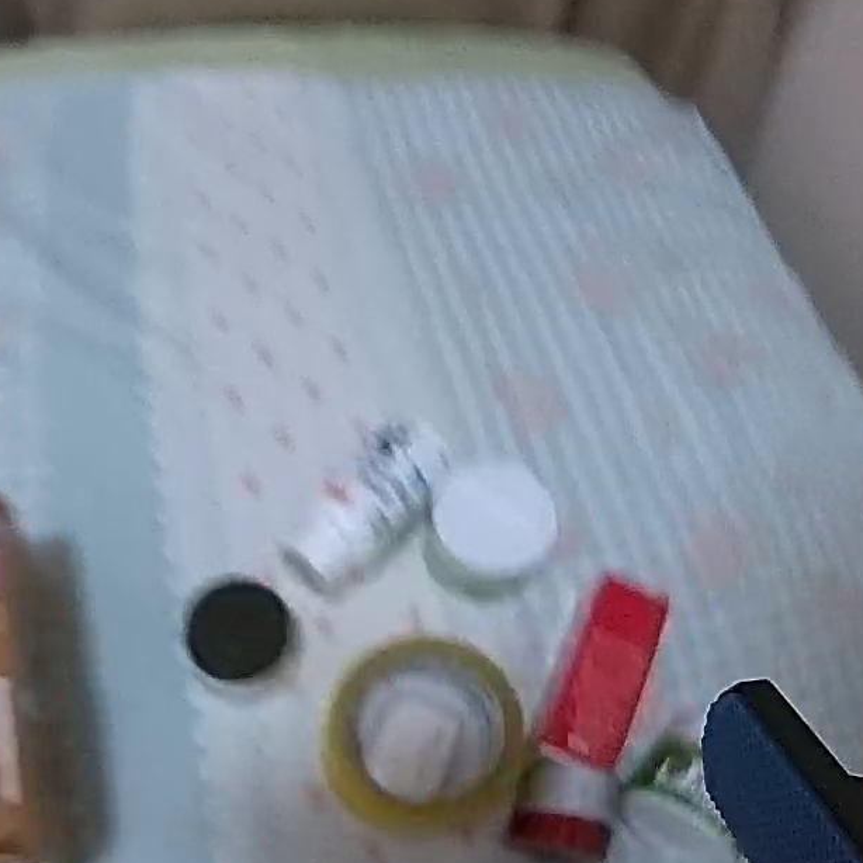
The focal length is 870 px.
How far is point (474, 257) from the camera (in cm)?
63.6
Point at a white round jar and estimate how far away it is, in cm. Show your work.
Pixel: (494, 522)
Endpoints: (493, 460), (493, 595)
Size in pixels = 595 - 460 = 135 px
Real size ≈ 7.7 cm
Distance = focal length × real size / size in pixels = 870 × 7.7 / 135 = 49.6 cm
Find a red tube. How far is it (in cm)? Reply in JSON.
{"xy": [595, 730], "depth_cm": 39.4}
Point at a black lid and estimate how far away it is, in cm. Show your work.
Pixel: (236, 627)
Endpoints: (184, 630), (295, 630)
Size in pixels = 295 - 184 = 111 px
Real size ≈ 5.5 cm
Distance = focal length × real size / size in pixels = 870 × 5.5 / 111 = 43.1 cm
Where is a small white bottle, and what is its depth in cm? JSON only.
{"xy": [364, 505], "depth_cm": 46.1}
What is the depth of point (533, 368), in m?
0.577
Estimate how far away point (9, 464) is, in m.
0.502
